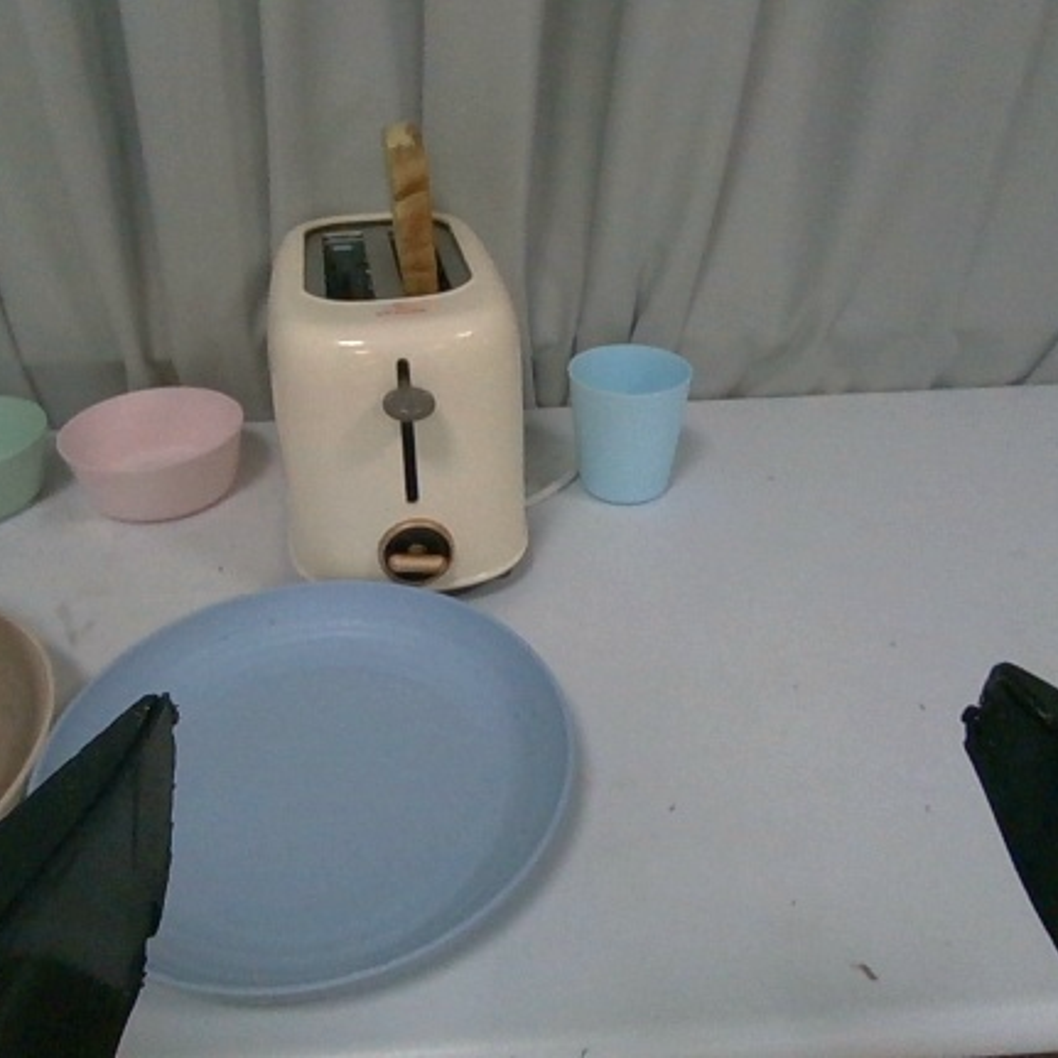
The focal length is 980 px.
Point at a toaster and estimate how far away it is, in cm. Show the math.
Position in the image: (396, 384)
Opposite edges: (275, 407), (520, 398)
Size in pixels = sqrt((520 - 275)^2 + (407 - 398)^2) = 245 px
Real size: about 12.7 cm
Distance from the camera = focal length * real size / size in pixels = 980 * 12.7 / 245 = 50.8 cm
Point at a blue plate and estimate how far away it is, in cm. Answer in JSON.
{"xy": [374, 740], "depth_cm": 45.1}
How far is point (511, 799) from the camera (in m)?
0.41
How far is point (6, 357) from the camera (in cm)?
68.8
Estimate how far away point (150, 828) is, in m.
0.10
